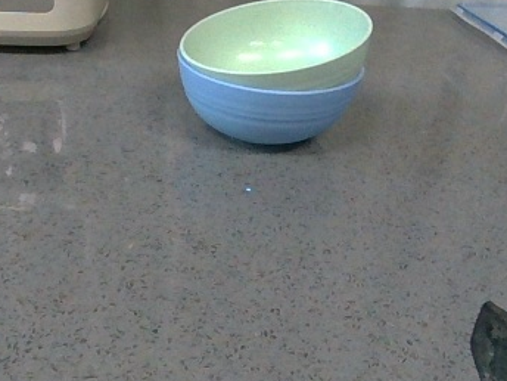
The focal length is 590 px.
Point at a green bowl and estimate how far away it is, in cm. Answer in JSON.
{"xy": [277, 43], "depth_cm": 47.8}
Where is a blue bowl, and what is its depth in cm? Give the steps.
Location: (254, 115)
Opposite edges: (187, 96), (346, 109)
Span in pixels = √((346 - 187)² + (109 - 96)²) = 160 px
Real span ≈ 11.1 cm
Depth = focal length × real span / span in pixels = 590 × 11.1 / 160 = 40.9 cm
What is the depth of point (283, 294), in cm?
29.5
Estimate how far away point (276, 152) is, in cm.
42.1
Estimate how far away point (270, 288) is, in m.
0.298
